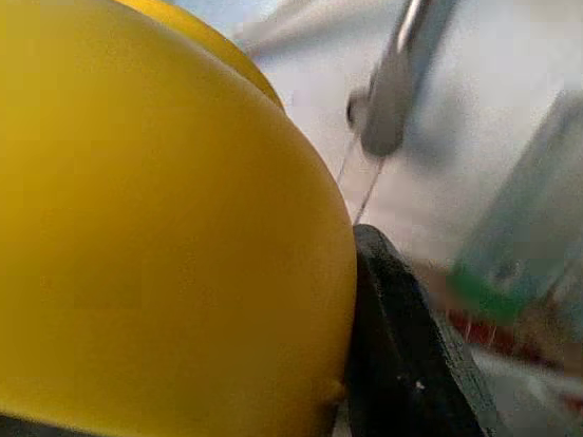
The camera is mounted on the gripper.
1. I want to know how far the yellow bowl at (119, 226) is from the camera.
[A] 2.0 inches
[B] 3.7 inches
[A] 2.0 inches
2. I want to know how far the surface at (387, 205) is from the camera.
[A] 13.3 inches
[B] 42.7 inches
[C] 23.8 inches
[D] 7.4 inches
[A] 13.3 inches
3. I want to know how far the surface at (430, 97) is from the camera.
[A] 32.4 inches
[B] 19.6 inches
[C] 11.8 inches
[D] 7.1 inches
[C] 11.8 inches
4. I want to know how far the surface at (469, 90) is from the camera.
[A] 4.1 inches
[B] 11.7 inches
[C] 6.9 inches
[B] 11.7 inches
